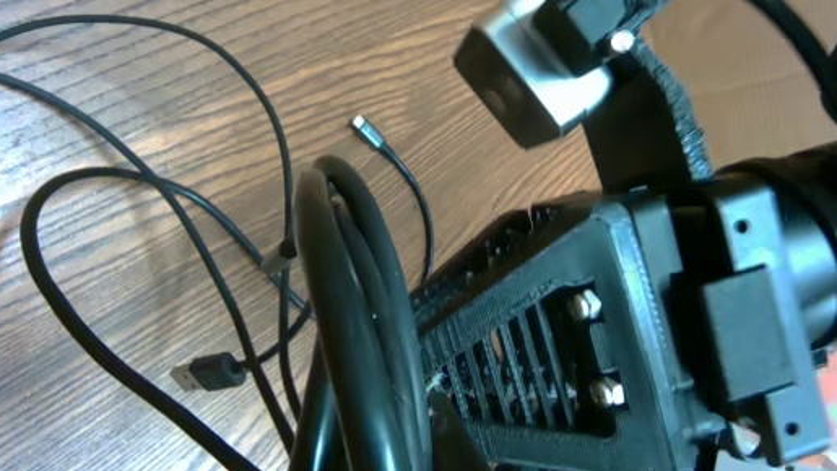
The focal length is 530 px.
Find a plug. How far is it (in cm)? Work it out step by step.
Pixel: (213, 372)
Endpoints: (175, 379), (242, 367)
Apparent size = sqrt((242 - 175)**2 + (379 - 367)**2) = 68 px
Real size ~ 3.5 cm
Depth = focal length * real size / apparent size = 530 * 3.5 / 68 = 27.3 cm
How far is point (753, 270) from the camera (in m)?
0.113
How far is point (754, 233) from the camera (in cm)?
11.3
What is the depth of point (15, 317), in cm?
23.3
